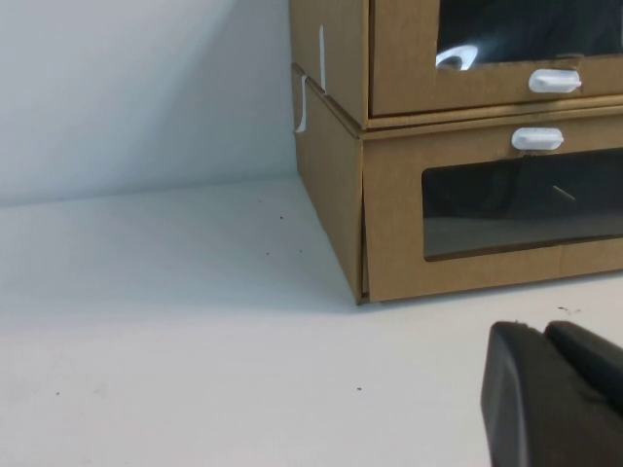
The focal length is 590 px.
Could you check if pixel column 211, row 258 is closer to the camera than 100 cm? yes
the depth at pixel column 321, row 182? Report lengths in cm. Round it. Pixel column 321, row 182 lies at roughly 61 cm from the camera.
I'm wondering how far pixel column 265, row 63 is from pixel column 561, row 233. Report lengths in cm. Round it. The real-world distance between pixel column 561, row 233 and pixel column 265, row 63 is approximately 41 cm.
